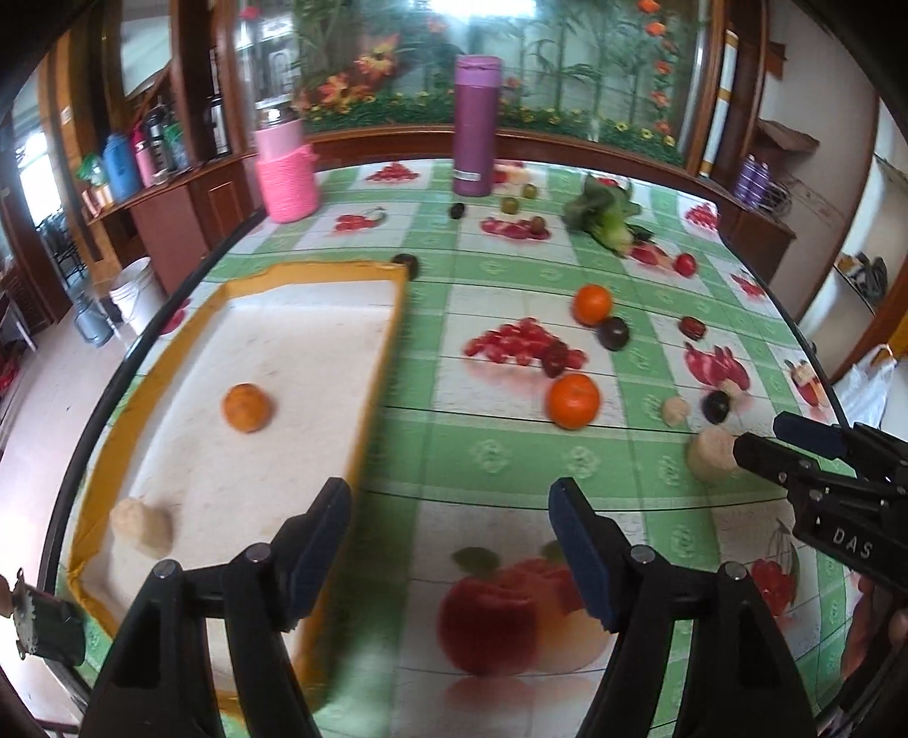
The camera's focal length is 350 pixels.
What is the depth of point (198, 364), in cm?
24.2
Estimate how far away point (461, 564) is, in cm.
16.3
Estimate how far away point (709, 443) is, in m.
0.179
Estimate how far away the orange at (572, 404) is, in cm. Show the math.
Physical size ≈ 3.5 cm
Opposite edges: (572, 373), (572, 430)
Size in pixels = 430 - 373 = 57 px
Distance = focal length * physical size / size in pixels = 350 * 3.5 / 57 = 21.5 cm
